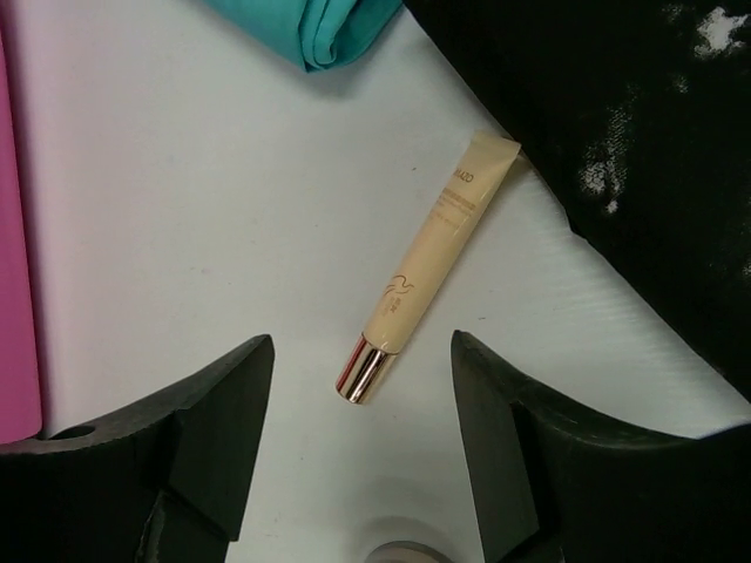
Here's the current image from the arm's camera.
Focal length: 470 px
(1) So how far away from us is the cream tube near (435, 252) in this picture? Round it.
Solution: The camera is 19 cm from the cream tube near (435, 252).
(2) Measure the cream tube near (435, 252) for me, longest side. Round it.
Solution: My estimate is 13 cm.
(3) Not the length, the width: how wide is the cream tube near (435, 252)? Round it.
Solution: I'd put it at 2 cm.
